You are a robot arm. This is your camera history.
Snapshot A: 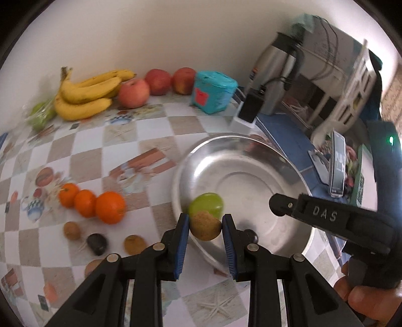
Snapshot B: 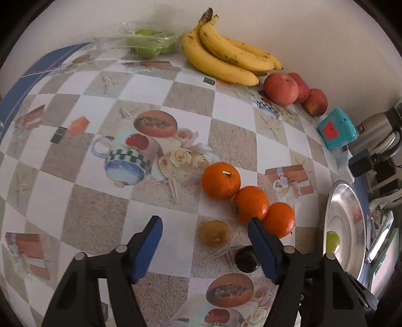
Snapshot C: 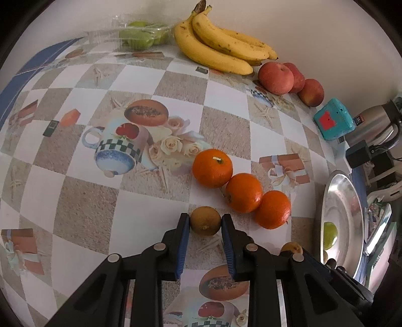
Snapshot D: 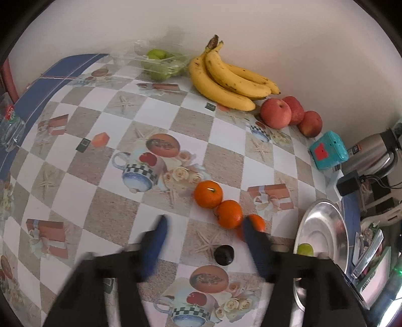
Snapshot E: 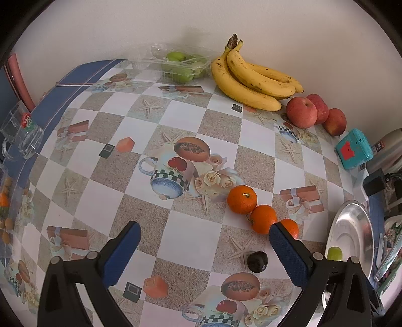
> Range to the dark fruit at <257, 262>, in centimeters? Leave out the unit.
15.2
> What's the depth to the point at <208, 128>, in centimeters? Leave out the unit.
24.0
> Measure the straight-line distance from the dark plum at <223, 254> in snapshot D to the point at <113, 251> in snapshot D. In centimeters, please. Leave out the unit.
13.5
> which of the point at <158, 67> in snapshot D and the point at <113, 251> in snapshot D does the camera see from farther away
point at <158, 67> in snapshot D
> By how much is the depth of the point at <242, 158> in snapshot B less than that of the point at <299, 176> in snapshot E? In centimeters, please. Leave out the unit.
4.7
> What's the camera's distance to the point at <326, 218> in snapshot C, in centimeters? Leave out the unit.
19.5
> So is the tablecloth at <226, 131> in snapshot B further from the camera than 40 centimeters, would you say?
no
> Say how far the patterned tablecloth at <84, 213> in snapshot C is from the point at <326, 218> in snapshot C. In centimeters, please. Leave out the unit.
33.2
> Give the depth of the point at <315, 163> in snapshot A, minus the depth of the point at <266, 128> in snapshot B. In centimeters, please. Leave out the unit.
12.4
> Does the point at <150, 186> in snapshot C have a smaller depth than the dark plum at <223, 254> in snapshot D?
yes
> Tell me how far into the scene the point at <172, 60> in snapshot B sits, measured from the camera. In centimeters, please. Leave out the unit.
23.6
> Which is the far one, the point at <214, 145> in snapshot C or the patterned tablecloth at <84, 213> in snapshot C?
point at <214, 145> in snapshot C
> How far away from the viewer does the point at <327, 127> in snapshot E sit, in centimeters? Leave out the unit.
30.0
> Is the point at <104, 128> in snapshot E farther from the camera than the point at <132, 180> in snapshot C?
yes
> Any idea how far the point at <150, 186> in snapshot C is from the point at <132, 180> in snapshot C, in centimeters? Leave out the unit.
1.8
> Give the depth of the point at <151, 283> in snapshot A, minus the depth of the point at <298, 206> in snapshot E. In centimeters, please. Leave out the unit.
-15.4
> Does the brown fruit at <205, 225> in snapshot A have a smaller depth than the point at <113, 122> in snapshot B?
yes
